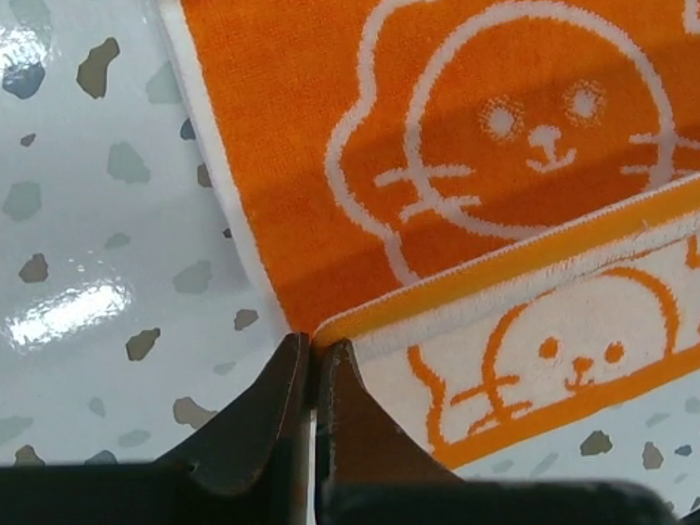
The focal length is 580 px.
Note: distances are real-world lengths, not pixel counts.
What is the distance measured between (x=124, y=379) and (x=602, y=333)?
20.8cm

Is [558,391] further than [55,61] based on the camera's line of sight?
Yes

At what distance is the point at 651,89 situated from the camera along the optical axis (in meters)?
0.224

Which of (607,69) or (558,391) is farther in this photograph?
(558,391)

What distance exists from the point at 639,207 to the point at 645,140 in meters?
0.066

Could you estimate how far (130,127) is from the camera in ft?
0.622

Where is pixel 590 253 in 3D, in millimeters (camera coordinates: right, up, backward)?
(70, 3, -167)

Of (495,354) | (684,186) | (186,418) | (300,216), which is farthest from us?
(495,354)

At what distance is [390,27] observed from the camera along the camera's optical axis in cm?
19.6

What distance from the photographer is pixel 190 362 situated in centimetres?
21.9

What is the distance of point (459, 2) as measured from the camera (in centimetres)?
20.0

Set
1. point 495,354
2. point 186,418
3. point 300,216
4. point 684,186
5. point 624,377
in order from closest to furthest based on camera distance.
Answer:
1. point 684,186
2. point 300,216
3. point 186,418
4. point 495,354
5. point 624,377

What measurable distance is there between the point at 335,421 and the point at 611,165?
0.591 ft

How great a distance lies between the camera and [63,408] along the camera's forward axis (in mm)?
211

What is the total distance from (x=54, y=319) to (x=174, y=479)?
0.615 ft

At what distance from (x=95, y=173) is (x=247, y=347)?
0.275 feet

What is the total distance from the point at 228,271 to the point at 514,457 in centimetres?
16.6

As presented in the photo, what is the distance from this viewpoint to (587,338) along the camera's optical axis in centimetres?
26.7

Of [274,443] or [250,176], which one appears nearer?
[274,443]

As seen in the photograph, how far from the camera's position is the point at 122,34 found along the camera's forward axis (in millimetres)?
181

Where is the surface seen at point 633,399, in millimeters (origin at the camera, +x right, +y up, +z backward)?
(143, -69, -292)

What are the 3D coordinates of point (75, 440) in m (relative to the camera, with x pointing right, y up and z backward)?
(-0.103, -0.067, -0.216)

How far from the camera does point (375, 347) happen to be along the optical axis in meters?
0.154
